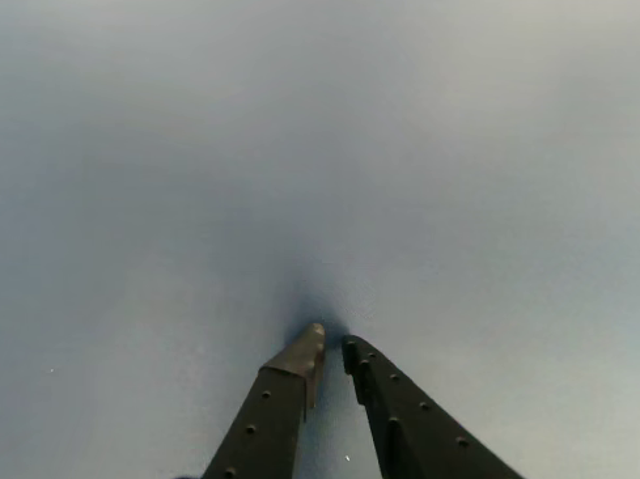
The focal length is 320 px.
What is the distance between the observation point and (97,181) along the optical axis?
3.81 inches

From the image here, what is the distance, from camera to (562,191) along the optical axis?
120 mm

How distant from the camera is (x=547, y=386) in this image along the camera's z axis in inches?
5.17

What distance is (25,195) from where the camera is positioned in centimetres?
9.4

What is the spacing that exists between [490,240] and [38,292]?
0.155 m

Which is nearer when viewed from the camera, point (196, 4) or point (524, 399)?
point (196, 4)

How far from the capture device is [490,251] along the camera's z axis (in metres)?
0.120

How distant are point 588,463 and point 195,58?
0.206 meters

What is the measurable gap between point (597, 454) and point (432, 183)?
12.4 centimetres

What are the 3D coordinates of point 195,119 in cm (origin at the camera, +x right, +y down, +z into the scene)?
(-4.0, -3.9, 9.9)

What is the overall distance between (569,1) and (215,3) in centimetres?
11.6

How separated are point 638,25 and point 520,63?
0.043m

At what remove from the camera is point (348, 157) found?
10.7 cm

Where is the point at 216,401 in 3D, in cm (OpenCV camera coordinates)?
(-3.7, 5.7, 11.4)

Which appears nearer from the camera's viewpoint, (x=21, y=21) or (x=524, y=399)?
(x=21, y=21)

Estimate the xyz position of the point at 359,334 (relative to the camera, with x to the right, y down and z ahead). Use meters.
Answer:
(0.013, 0.033, 0.118)

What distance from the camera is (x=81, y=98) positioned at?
0.092m

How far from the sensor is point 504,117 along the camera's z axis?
113 millimetres

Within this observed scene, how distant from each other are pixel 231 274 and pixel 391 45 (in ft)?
0.303

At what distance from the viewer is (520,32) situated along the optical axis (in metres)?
0.109
